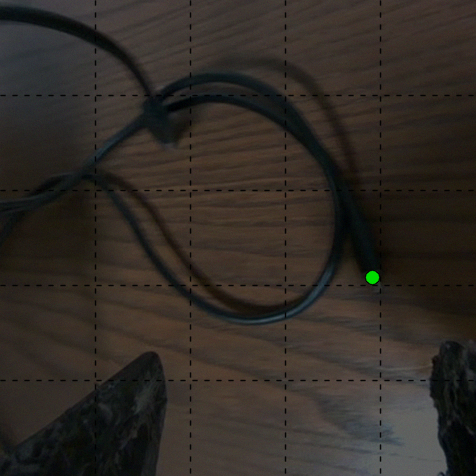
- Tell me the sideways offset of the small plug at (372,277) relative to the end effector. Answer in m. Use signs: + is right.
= 0.029
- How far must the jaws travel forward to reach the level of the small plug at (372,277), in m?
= 0.057
